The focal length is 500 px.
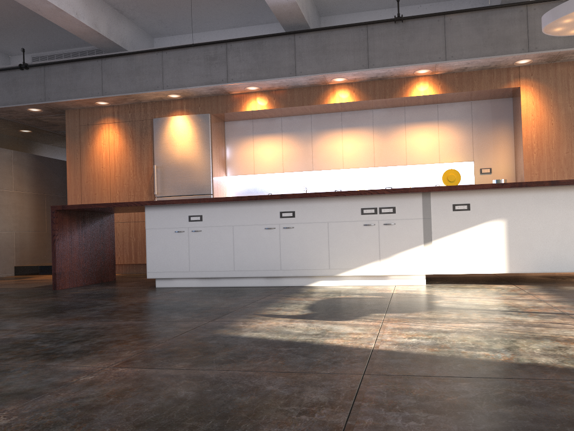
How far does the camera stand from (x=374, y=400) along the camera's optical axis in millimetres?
1602

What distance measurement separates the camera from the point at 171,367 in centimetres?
210

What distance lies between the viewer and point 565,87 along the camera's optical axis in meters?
6.58

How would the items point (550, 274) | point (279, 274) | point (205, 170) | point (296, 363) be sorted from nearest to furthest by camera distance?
1. point (296, 363)
2. point (279, 274)
3. point (550, 274)
4. point (205, 170)

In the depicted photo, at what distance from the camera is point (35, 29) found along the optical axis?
7969mm

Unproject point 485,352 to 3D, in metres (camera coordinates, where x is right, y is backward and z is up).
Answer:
(0.78, -2.18, -0.55)

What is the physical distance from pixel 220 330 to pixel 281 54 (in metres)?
5.01

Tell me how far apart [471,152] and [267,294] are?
4.32 metres

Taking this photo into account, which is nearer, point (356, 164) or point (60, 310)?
point (60, 310)

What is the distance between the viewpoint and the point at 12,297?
16.6ft

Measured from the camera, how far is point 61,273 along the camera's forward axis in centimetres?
572

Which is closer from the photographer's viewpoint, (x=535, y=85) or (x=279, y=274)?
(x=279, y=274)

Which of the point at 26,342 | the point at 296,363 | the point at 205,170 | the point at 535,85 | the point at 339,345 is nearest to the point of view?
the point at 296,363

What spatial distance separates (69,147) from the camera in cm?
817

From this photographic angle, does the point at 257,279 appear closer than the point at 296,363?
No

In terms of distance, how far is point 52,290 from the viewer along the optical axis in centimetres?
556

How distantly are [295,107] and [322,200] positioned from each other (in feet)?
9.07

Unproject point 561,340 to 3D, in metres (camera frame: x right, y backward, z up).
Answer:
(1.20, -2.35, -0.54)

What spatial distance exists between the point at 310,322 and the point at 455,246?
2.33 metres

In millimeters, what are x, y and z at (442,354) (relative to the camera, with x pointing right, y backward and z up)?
(584, -2155, -558)

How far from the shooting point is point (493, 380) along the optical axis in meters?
1.77

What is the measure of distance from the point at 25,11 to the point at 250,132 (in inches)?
146

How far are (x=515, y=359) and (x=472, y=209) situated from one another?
2.95 m
